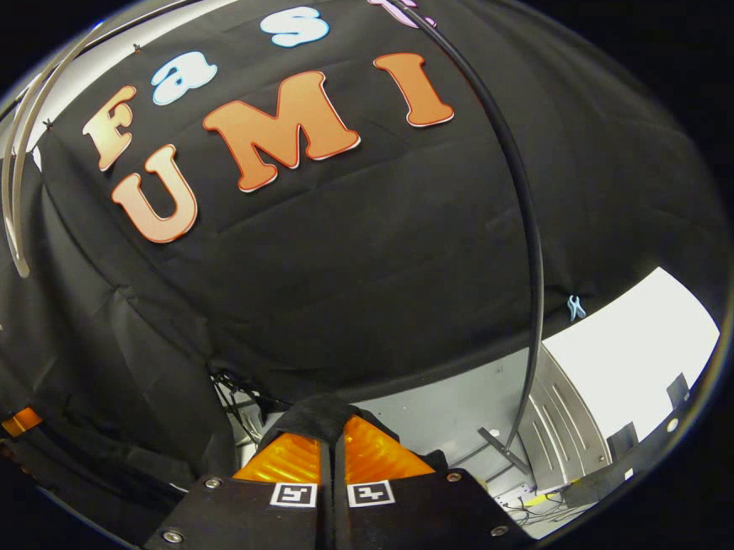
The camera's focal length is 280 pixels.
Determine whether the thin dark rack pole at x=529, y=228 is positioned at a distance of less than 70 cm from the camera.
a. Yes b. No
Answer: a
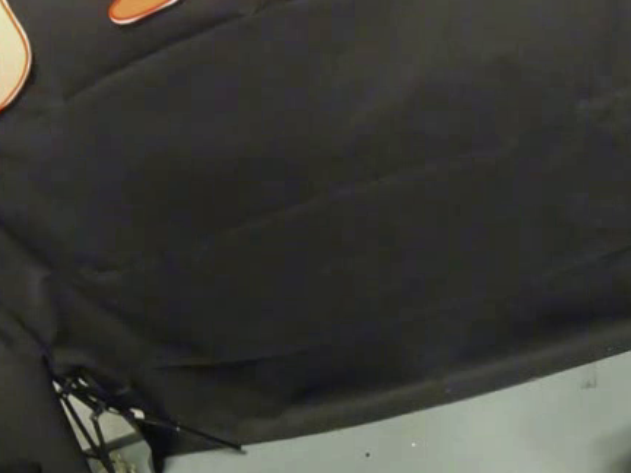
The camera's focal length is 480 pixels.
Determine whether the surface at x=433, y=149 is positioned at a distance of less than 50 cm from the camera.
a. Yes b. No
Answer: b
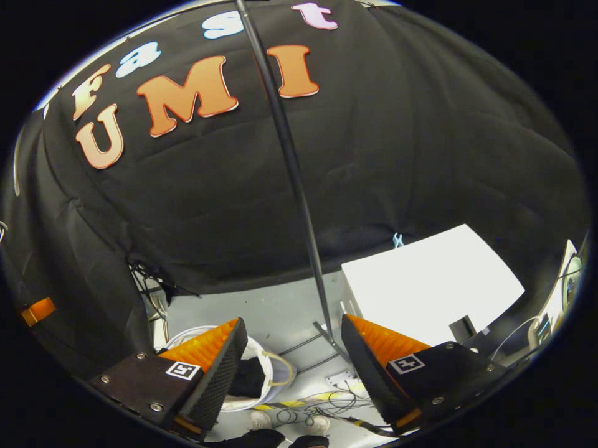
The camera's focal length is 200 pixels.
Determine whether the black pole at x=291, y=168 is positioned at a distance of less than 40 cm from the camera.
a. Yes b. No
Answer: a
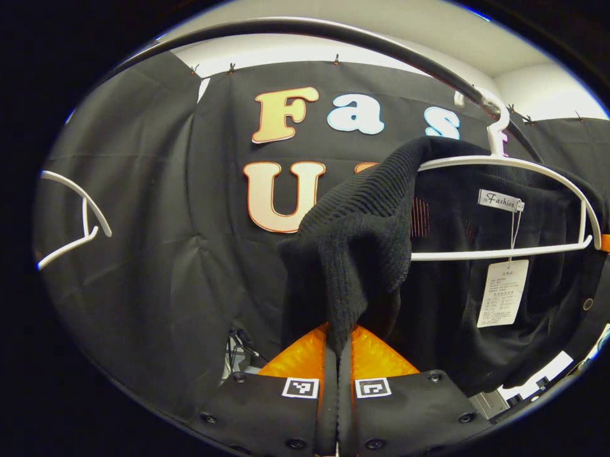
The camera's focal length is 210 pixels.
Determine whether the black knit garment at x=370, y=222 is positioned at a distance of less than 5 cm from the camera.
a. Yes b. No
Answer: b
